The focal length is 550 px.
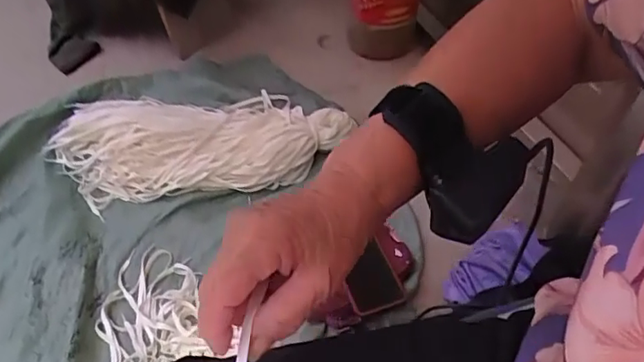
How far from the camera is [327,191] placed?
12.08 inches

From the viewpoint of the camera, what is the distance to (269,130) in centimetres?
100.6

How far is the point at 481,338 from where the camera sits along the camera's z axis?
38.4 centimetres

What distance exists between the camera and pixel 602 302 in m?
0.22

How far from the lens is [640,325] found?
0.20 m

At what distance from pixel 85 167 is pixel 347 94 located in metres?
0.58

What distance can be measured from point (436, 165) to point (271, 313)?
0.408 feet

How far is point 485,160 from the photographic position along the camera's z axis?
32.4 centimetres

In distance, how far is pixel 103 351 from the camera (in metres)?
0.79

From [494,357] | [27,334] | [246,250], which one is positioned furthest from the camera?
[27,334]

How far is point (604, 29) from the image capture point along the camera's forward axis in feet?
0.99

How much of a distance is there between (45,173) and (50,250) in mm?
160

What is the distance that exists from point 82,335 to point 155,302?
11.1 cm

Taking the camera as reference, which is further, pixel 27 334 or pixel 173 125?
pixel 173 125

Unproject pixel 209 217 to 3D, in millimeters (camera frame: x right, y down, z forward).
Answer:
(-185, 61, 903)

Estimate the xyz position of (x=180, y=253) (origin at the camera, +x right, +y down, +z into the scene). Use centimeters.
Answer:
(-23.2, 11.9, 89.9)

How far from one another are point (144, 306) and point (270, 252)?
25.07 inches

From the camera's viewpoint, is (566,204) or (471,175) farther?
(566,204)

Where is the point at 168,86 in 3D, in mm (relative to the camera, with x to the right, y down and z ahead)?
(-330, -203, 1185)

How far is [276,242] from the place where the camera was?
0.27 meters

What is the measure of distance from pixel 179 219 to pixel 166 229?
26 millimetres

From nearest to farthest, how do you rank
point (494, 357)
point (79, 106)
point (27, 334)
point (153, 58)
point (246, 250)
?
point (246, 250), point (494, 357), point (27, 334), point (79, 106), point (153, 58)

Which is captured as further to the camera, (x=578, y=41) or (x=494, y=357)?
(x=494, y=357)
